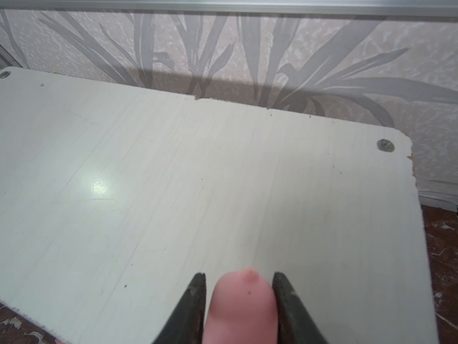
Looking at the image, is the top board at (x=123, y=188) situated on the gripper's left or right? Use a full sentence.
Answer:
The side of the gripper that the top board is on is the left.
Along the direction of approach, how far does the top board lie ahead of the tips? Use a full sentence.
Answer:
The forward distance from the fingertips along the gripper's pointing direction to the top board is 0.078 m.
